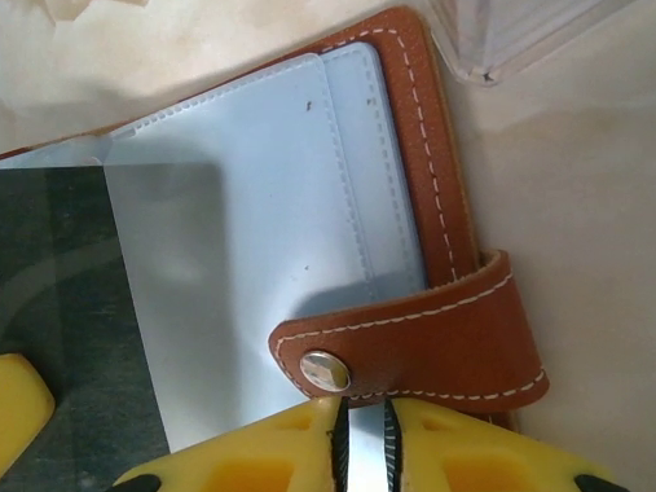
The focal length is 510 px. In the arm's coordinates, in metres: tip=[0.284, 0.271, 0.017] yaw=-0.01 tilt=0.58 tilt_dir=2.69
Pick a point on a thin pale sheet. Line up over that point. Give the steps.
Thin pale sheet: pixel (360, 483)
Going straight down, the gripper lands at: (371, 420)
Error right in the image ≈ -0.003 m
Error up in the image ≈ -0.015 m
Image right, in the arm's axes = (cos(yaw), sin(yaw)) = (cos(-0.01), sin(-0.01)) = (1.000, -0.010)
Image up, in the arm's axes = (-sin(yaw), cos(yaw)) = (0.010, 1.000)
Move = error right × image right + error up × image up = -0.003 × (1.000, -0.010) + (-0.015) × (0.010, 1.000) = (-0.003, -0.015) m
New position = tip + move = (0.284, 0.271) + (-0.003, -0.015) = (0.281, 0.256) m
Distance to move = √((-0.003)² + (-0.015)²) = 0.015 m
Lined up to begin with (within 0.02 m)? 0.015 < 0.02, so yes
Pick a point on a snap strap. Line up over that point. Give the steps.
Snap strap: pixel (405, 354)
Going straight down, the gripper lands at: (371, 420)
Error right in the image ≈ 0.009 m
Error up in the image ≈ 0.017 m
Image right, in the arm's axes = (cos(yaw), sin(yaw)) = (cos(-0.01), sin(-0.01)) = (1.000, -0.010)
Image up, in the arm's axes = (-sin(yaw), cos(yaw)) = (0.010, 1.000)
Move = error right × image right + error up × image up = 0.009 × (1.000, -0.010) + 0.017 × (0.010, 1.000) = (0.009, 0.017) m
New position = tip + move = (0.284, 0.271) + (0.009, 0.017) = (0.293, 0.288) m
Distance to move = √(0.009² + 0.017²) = 0.019 m
Lined up to begin with (within 0.02 m)? 0.019 < 0.02, so yes
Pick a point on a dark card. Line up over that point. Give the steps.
Dark card: pixel (56, 303)
Going straight down, the gripper lands at: (371, 420)
Error right in the image ≈ -0.081 m
Error up in the image ≈ 0.011 m
Image right, in the arm's axes = (cos(yaw), sin(yaw)) = (cos(-0.01), sin(-0.01)) = (1.000, -0.010)
Image up, in the arm's axes = (-sin(yaw), cos(yaw)) = (0.010, 1.000)
Move = error right × image right + error up × image up = -0.081 × (1.000, -0.010) + 0.011 × (0.010, 1.000) = (-0.081, 0.012) m
New position = tip + move = (0.284, 0.271) + (-0.081, 0.012) = (0.203, 0.283) m
Distance to move = √((-0.081)² + 0.012²) = 0.082 m
Lined up to begin with (within 0.02 m)? 0.082 ≥ 0.02, so no
